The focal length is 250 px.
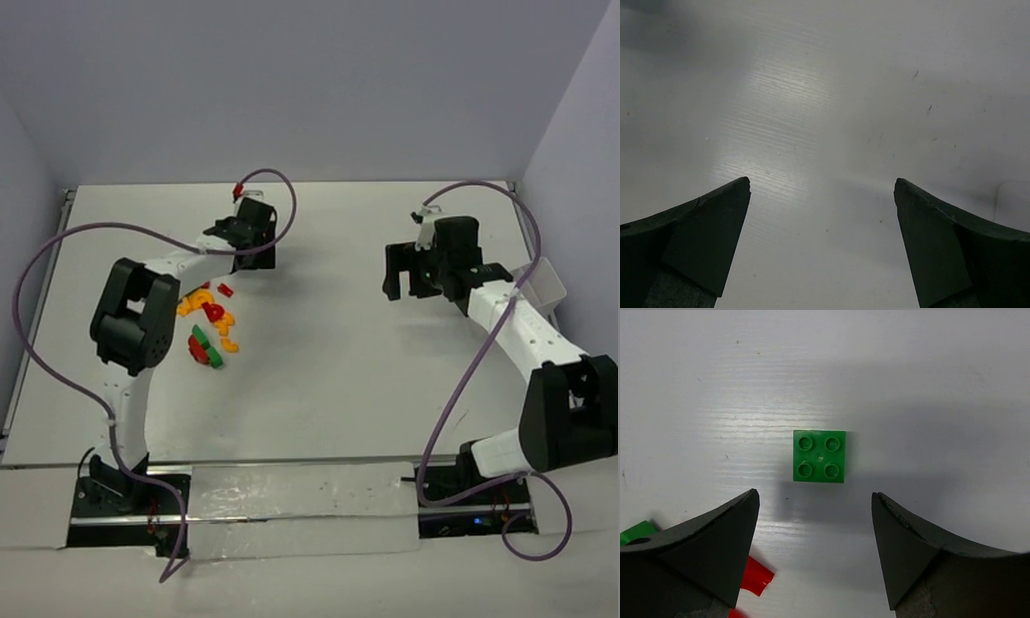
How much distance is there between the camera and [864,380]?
0.523 feet

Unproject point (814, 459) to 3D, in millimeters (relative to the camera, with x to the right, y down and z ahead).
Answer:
(-6, -4, 158)

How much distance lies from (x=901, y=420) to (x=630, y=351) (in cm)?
18.9

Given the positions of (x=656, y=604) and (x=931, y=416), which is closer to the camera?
(x=656, y=604)

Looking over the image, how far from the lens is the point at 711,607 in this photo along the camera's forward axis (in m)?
0.089

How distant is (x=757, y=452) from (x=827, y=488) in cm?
5.4

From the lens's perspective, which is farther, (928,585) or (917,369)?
(917,369)

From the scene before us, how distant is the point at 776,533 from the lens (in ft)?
0.585

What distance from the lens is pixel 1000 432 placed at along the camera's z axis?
156 mm

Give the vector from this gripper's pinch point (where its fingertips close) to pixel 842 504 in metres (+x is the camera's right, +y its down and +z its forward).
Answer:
(0.018, 0.009, 0.022)

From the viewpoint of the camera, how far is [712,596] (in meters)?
0.089

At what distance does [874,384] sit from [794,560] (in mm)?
133

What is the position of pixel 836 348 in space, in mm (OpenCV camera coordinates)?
(8, -74, 158)

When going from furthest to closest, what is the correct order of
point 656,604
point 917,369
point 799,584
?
point 799,584, point 917,369, point 656,604

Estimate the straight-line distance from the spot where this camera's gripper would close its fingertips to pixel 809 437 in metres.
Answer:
0.036

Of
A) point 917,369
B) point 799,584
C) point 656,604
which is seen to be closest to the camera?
point 656,604

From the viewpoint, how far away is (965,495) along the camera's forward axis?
0.163 metres

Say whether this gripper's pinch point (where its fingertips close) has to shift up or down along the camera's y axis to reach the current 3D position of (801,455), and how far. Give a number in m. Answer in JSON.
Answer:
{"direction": "up", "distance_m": 0.024}

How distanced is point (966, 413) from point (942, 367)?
32 mm

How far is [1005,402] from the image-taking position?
0.154 metres

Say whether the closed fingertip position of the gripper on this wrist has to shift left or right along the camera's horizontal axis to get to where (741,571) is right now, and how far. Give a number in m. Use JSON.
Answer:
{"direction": "left", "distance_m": 0.034}

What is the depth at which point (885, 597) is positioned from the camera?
178mm

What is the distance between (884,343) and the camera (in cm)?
15.5

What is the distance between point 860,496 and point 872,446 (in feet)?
0.113

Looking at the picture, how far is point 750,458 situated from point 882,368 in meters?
0.105

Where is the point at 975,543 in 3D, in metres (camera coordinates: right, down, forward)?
(0.046, 0.024, 0.075)
